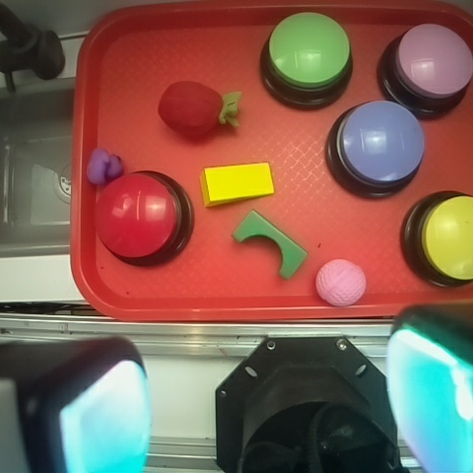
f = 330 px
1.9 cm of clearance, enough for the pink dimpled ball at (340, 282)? No.
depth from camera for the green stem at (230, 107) Around 28.1 cm.
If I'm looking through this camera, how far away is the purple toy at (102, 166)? Around 28.2 cm.
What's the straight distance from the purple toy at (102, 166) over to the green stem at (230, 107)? Around 12.4 cm.
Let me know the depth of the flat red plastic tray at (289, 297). Around 29.2 cm.
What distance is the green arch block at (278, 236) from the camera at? Around 28.3 cm.
